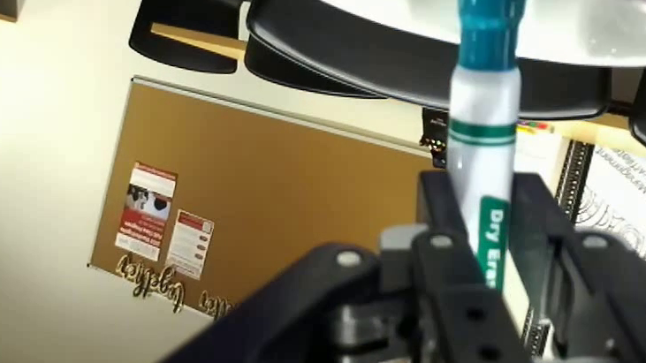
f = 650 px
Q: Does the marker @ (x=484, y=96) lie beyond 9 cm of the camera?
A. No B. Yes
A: B
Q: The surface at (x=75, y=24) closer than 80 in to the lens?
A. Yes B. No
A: B
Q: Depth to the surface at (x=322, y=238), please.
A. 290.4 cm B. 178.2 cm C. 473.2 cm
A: A
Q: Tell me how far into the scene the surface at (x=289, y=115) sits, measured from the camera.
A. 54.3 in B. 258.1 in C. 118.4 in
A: C
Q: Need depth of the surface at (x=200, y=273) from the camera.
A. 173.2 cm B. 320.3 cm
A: B
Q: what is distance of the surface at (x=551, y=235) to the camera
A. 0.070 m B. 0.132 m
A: B
